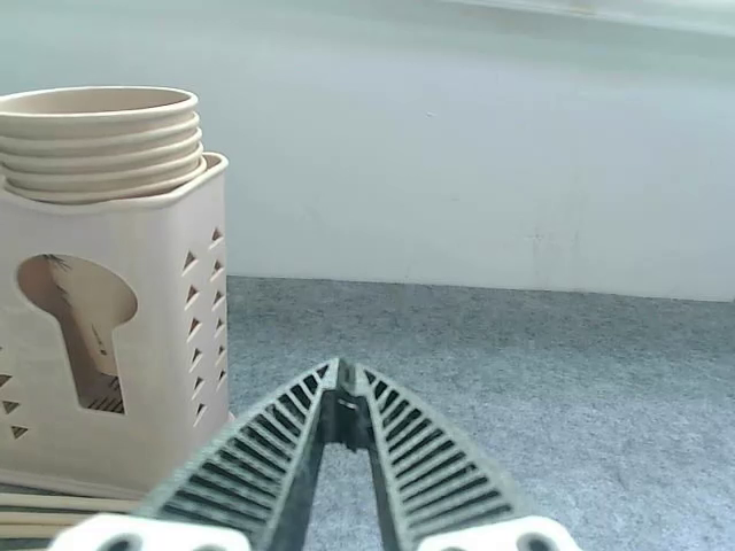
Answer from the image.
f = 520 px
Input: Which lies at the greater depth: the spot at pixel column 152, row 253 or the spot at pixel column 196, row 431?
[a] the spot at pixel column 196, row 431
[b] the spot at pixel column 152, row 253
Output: a
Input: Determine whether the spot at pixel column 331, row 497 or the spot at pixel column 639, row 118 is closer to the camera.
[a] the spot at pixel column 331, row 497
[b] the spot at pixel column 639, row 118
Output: a
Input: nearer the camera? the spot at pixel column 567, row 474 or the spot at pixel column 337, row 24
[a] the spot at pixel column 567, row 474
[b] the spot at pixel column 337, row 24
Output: a
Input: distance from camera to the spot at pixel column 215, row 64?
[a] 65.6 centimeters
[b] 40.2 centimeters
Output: b
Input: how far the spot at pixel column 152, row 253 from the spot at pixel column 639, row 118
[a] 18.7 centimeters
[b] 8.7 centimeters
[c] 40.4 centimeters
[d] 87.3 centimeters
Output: c
